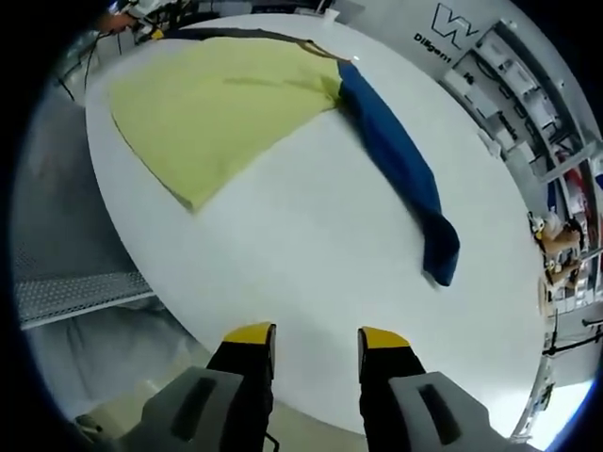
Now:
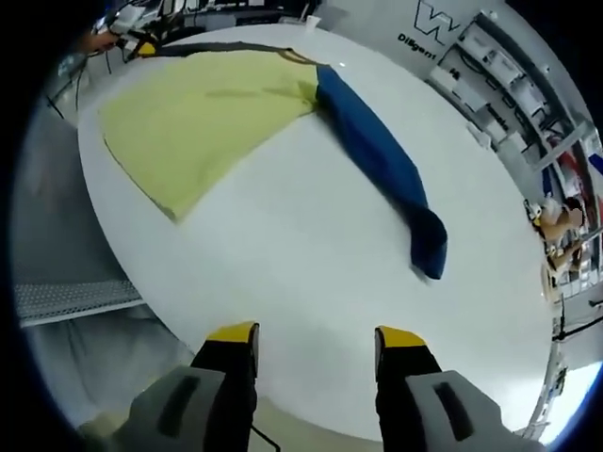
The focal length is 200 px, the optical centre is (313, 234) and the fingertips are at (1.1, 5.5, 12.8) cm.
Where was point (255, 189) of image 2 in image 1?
[277, 185]
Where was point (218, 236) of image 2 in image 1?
[237, 231]
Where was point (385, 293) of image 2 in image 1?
[397, 297]
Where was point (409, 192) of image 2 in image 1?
[425, 197]
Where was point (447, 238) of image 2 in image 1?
[459, 246]
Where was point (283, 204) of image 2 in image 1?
[304, 202]
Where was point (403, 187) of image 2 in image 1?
[420, 192]
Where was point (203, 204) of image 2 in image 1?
[223, 196]
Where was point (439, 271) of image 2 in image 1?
[448, 278]
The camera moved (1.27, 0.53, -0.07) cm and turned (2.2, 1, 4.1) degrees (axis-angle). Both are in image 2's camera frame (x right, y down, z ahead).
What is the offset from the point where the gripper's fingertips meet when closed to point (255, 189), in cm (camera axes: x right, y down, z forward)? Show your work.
Same point in image 1: (277, 185)
Lens distortion: small
Corrected for the turn = (277, 185) rotated by (-2.2, -1, -4.1) degrees = (271, 196)
Parallax in x = 271 - 255 = 16 px
Pixels from centre = 271 - 313 = -42 px
Depth = (focal length × move right - pixels from centre × move ahead) / parallax = (200 × 1.27 - (-42) × (-0.07)) / 16 = (254 - 2.94) / 16 = 251.06 / 16 = 15.7 cm
Right of the camera ≈ -4.7 cm
Down from the camera ≈ -3.7 cm
From the fingertips = (right, down, depth) - fingertips = (-4.7, -3.7, 15.7) - (1.1, 5.5, 12.8) = (-5.8, -9.2, 2.9) cm
Is that point where the fingertips would close? no
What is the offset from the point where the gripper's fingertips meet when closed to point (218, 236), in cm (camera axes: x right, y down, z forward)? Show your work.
Same point in image 1: (237, 231)
Lens distortion: too large to triangulate
Depth by eye ≈ 14.0 cm
Right of the camera ≈ -7.2 cm
Down from the camera ≈ 0.1 cm
From the fingertips = (right, down, depth) - fingertips = (-7.2, 0.1, 14.0) - (1.1, 5.5, 12.8) = (-8.3, -5.4, 1.2) cm
Is that point where the fingertips would close? no
